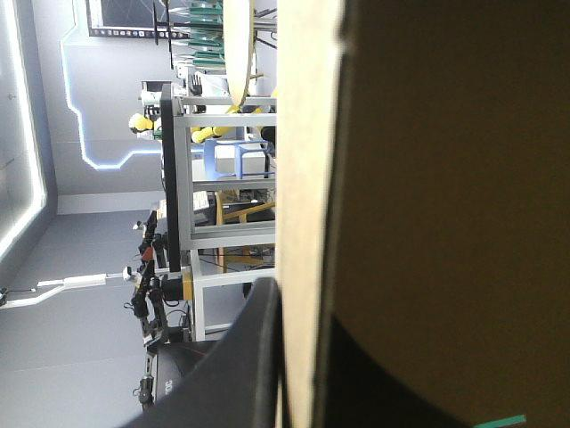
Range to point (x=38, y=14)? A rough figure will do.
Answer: I'd estimate 187 inches.
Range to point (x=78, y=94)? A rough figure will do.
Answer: I'd estimate 199 inches.
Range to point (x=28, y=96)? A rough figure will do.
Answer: I'd estimate 187 inches.
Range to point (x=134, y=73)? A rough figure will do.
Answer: I'd estimate 200 inches.
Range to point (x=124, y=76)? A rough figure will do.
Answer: I'd estimate 199 inches.
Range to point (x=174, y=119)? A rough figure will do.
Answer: I'd estimate 68 inches.
